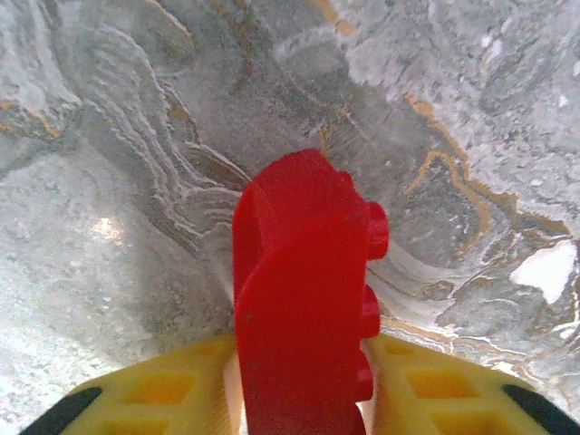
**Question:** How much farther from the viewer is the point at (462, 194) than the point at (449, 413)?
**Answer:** By about 3 centimetres.

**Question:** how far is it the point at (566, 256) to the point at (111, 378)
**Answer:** Estimated: 12 centimetres.

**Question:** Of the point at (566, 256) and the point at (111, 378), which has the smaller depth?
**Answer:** The point at (111, 378).

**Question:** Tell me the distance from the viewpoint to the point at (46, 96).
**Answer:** Estimated at 6 centimetres.

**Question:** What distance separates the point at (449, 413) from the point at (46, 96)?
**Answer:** Straight line: 9 centimetres.

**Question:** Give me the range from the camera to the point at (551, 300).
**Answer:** The camera is 10 centimetres from the point at (551, 300).

